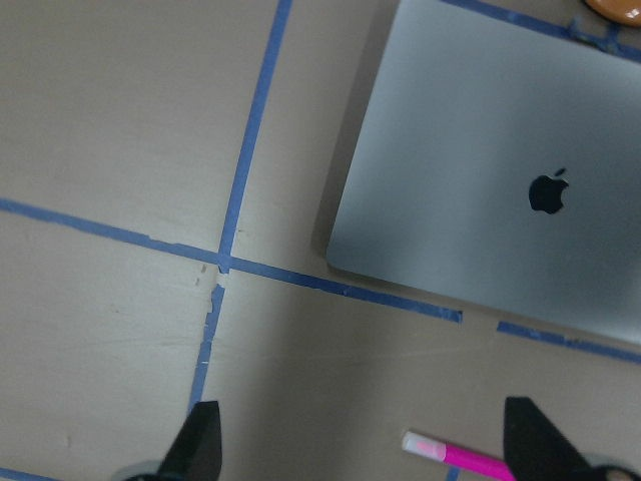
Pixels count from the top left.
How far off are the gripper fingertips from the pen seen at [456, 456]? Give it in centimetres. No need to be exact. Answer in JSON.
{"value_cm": 30}
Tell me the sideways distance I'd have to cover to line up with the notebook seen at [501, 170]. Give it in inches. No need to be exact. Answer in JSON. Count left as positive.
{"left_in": -5}
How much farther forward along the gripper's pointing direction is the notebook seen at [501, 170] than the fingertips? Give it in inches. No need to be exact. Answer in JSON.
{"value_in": 9}
